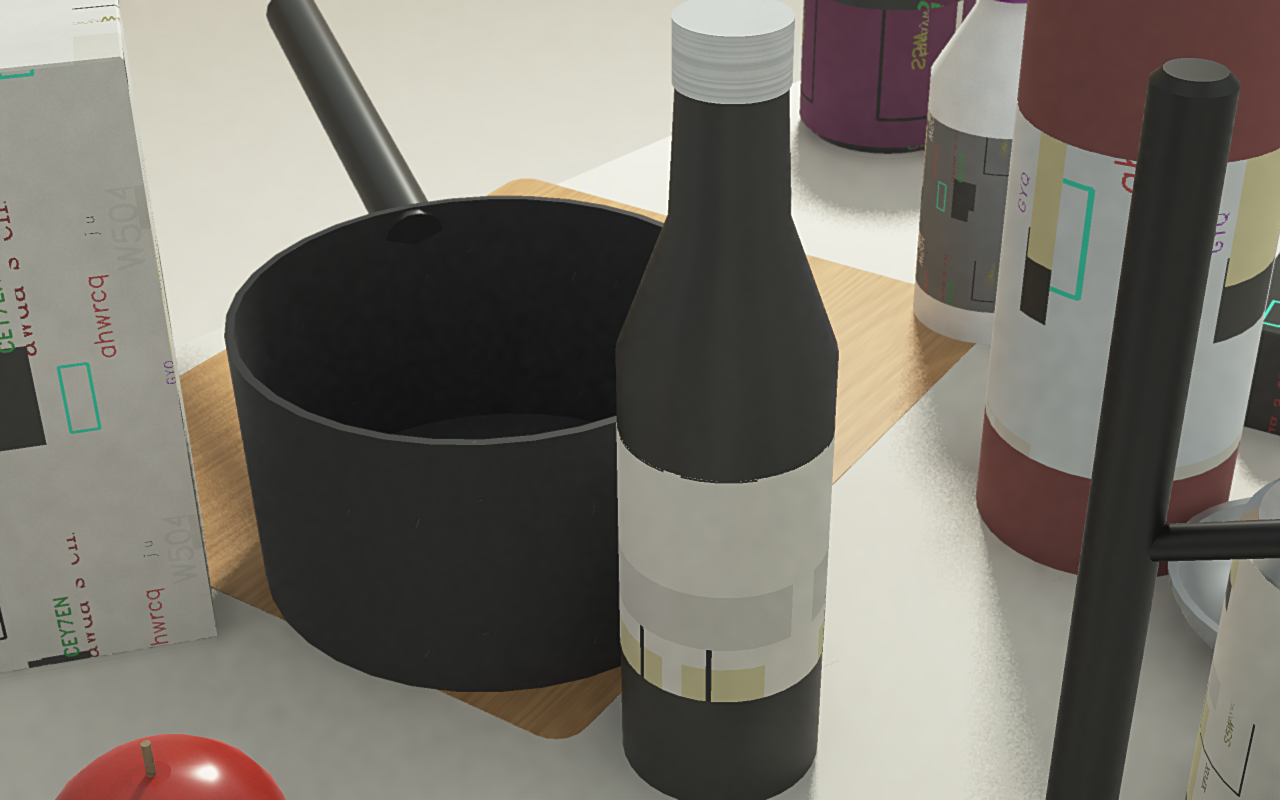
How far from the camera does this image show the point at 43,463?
1.842 feet

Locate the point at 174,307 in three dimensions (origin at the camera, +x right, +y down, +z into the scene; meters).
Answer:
(-0.531, -0.105, 2.104)

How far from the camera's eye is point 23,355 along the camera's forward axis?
21.33 inches

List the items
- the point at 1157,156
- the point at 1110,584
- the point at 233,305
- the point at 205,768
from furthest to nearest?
1. the point at 233,305
2. the point at 205,768
3. the point at 1110,584
4. the point at 1157,156

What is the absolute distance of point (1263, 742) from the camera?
0.48 m

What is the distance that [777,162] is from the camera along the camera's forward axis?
456mm

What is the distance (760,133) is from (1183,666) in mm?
255

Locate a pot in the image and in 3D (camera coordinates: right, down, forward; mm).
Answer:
(436, 362), at (-78, -14, 705)

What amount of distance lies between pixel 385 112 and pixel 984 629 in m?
2.09

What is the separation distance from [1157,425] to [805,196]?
1.905 ft

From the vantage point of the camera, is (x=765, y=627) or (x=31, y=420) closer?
(x=765, y=627)

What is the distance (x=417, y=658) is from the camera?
22.91 inches

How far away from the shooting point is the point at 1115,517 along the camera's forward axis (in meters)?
0.34

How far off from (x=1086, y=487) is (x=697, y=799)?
0.580 ft

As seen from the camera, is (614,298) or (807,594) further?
(614,298)

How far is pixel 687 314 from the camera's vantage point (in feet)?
1.54

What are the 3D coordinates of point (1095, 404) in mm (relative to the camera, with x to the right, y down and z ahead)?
(149, 1, 602)

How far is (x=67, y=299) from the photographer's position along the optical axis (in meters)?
0.54
